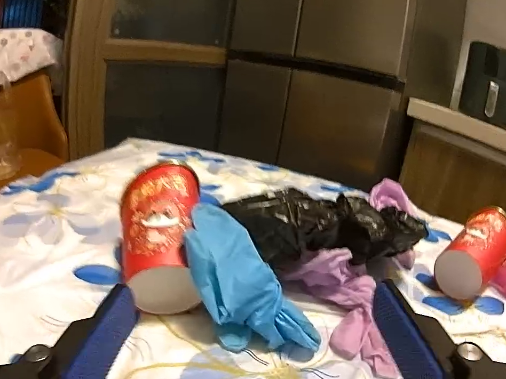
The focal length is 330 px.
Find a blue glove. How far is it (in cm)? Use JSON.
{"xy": [238, 288], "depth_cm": 17.6}
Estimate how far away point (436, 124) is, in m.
0.80
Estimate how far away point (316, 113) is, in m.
0.96
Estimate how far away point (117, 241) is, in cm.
25.2
